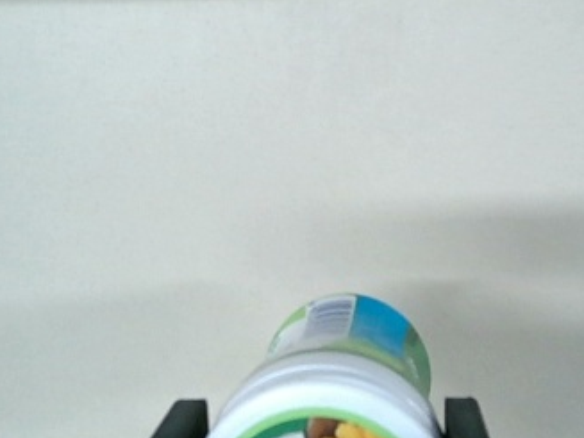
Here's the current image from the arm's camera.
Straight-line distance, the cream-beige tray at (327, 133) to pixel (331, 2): 5.5 centimeters.
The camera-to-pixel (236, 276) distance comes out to 31.7 centimeters.
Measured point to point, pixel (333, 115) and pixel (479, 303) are 10.5 centimeters apart.
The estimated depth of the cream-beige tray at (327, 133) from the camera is 29.9 centimeters.
